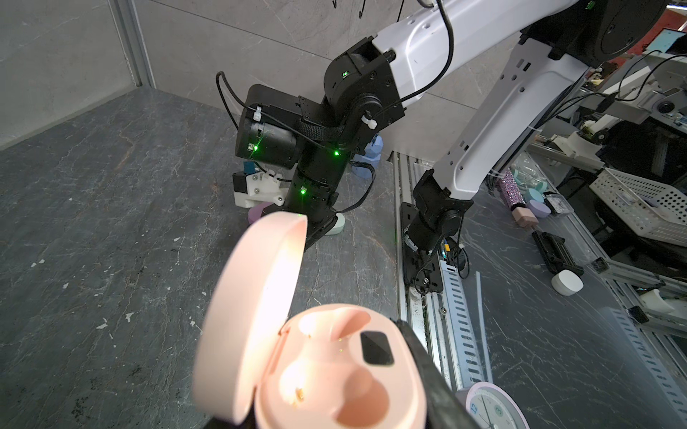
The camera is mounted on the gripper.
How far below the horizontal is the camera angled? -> approx. 45°
